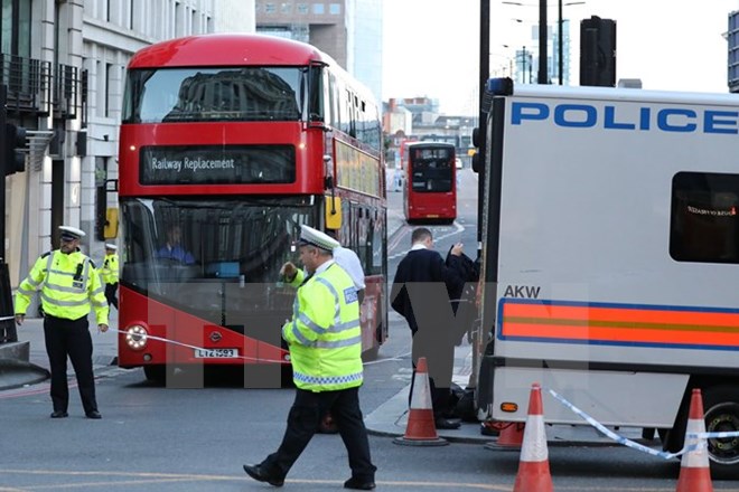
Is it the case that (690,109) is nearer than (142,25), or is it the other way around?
(690,109)

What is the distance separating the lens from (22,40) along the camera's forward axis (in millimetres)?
35250

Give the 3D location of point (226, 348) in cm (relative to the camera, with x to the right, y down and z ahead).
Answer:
(-169, 121, 1923)

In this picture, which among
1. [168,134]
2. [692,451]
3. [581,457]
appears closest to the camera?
[692,451]

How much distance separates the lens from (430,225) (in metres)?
79.2

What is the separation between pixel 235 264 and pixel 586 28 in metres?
5.34

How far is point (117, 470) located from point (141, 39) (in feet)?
129

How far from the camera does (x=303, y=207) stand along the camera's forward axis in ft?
62.7

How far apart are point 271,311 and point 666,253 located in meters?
8.16

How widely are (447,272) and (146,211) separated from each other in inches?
230

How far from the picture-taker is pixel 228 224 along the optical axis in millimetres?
19172

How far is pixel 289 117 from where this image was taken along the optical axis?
749 inches

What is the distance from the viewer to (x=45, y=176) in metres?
36.8

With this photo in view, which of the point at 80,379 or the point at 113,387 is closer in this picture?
the point at 80,379

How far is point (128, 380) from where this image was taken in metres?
21.0

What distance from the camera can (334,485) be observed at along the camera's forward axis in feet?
36.6

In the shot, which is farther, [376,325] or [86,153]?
[86,153]

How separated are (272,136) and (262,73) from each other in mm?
890

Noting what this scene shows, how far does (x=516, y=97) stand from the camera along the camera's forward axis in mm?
11758

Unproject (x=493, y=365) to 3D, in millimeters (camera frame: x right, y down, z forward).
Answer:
(890, 857, 11688)

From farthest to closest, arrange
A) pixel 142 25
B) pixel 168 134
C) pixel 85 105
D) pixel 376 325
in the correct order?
pixel 142 25
pixel 85 105
pixel 376 325
pixel 168 134

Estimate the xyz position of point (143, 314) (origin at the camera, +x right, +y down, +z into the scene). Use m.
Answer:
(-2.66, 0.81, 19.14)

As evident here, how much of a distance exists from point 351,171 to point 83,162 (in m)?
21.4
